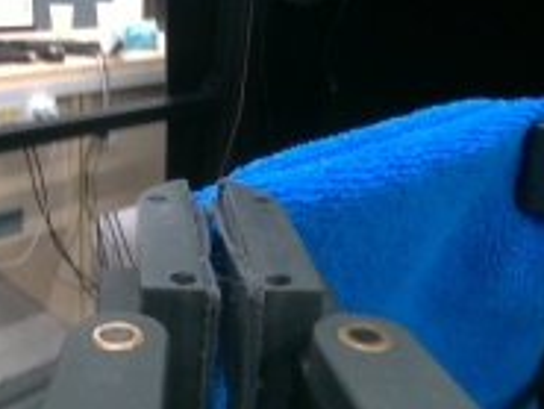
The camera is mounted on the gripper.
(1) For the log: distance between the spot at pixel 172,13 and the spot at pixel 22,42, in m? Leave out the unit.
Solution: 0.53
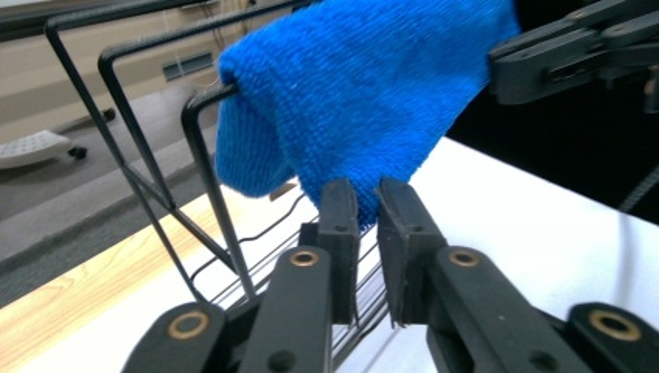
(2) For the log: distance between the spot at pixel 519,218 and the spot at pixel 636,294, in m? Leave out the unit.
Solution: 0.13
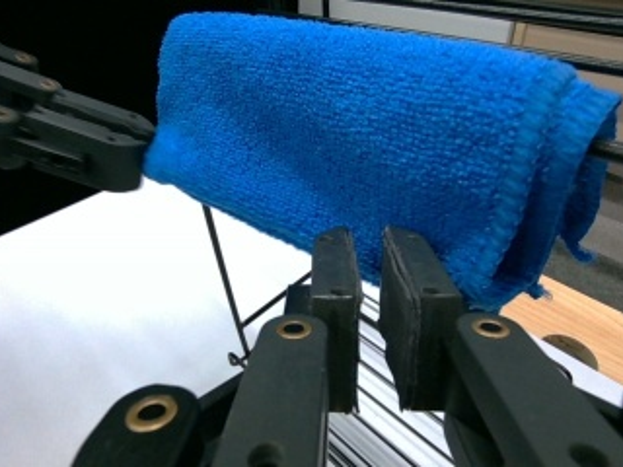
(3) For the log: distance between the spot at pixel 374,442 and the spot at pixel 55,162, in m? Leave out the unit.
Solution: 0.27
